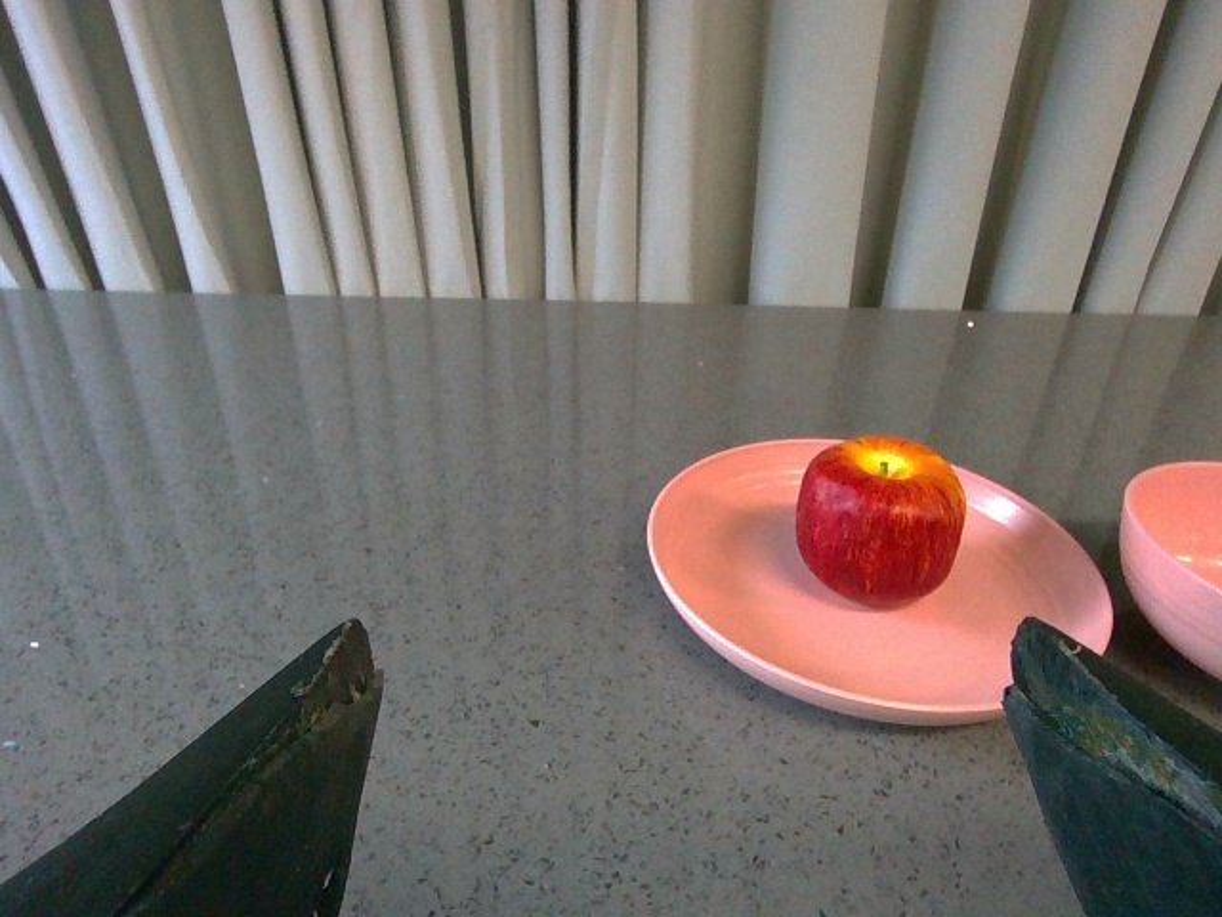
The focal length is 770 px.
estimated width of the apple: 6.7cm.
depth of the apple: 30.1cm.
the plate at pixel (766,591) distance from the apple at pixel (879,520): 6.9cm.
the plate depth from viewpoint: 34.9cm.
